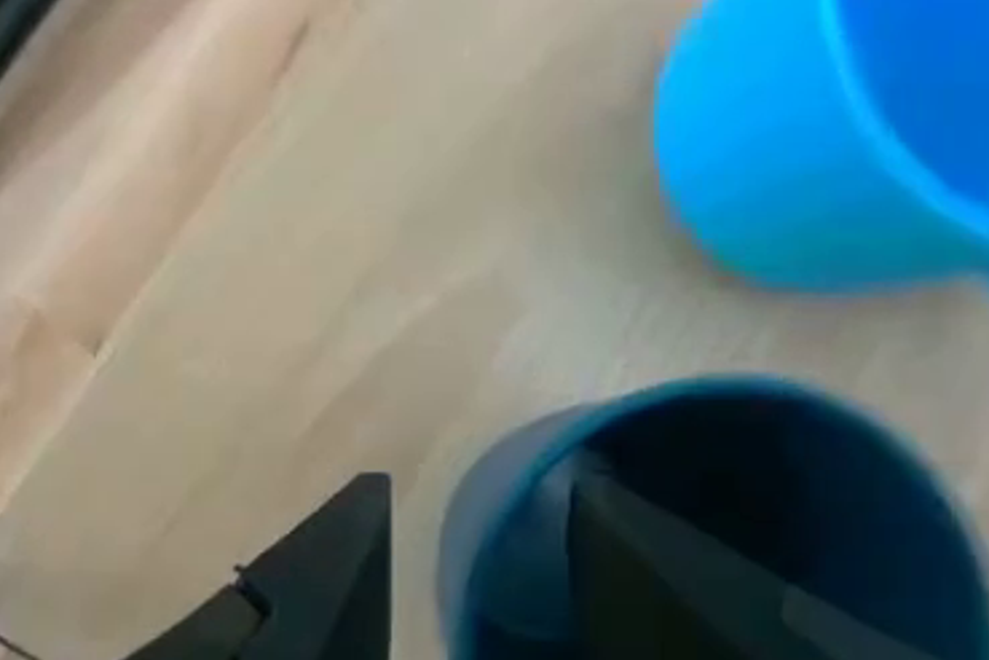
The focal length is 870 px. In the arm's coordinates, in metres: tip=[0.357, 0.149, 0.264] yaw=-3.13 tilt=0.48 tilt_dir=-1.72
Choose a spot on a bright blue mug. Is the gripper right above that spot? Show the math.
Bright blue mug: at (960, 79)
Going straight down, the gripper lands at: (414, 494)
Offset right in the picture ≈ 0.122 m
Offset up in the picture ≈ 0.093 m
Picture right, in the arm's axes = (cos(yaw), sin(yaw)) = (cos(-3.13), sin(-3.13)) = (-1.000, -0.012)
Picture up, in the arm's axes = (-sin(yaw), cos(yaw)) = (0.012, -1.000)
Move = offset right × picture right + offset up × picture up = 0.122 × (-1.000, -0.012) + 0.093 × (0.012, -1.000) = (-0.121, -0.094) m
New position = tip + move = (0.357, 0.149) + (-0.121, -0.094) = (0.236, 0.055) m
Distance to move = √((-0.121)² + (-0.094)²) = 0.153 m
Lined up (within 0.02 m)? 0.153 ≥ 0.02, so no
